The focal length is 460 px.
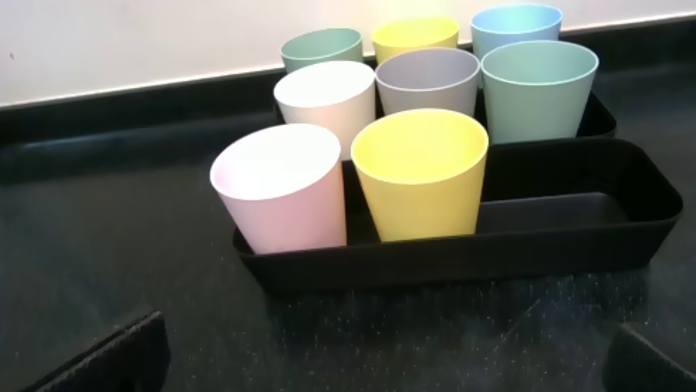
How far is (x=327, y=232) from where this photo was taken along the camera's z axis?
287mm

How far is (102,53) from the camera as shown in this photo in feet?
1.808

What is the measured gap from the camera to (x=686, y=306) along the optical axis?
24.7 cm

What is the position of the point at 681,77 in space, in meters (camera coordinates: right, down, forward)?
(0.337, -0.120, 0.452)

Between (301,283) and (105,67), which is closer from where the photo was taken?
(301,283)

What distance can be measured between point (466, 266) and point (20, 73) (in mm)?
587

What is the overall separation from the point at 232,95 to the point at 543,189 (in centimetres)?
36.8

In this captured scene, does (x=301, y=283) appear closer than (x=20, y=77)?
Yes

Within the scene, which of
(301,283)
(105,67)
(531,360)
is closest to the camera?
(531,360)

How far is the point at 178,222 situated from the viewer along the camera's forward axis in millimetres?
395

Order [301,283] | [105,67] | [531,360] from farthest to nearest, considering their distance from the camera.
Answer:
[105,67] > [301,283] > [531,360]

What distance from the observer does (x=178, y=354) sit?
0.923 feet

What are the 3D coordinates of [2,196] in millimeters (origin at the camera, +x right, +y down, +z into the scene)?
(-356, 1, 482)

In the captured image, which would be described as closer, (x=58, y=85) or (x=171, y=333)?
(x=171, y=333)

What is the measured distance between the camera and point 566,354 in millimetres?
238

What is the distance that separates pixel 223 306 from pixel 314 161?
11.4 centimetres

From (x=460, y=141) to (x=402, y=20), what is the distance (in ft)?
0.719

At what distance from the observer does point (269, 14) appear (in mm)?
512

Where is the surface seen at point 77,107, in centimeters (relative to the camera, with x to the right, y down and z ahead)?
(-32.5, -10.7, 56.3)

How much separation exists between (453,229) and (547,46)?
189mm

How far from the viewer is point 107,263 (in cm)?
36.6

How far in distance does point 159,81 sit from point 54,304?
317 millimetres

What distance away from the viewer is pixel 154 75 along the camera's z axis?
56.4 centimetres
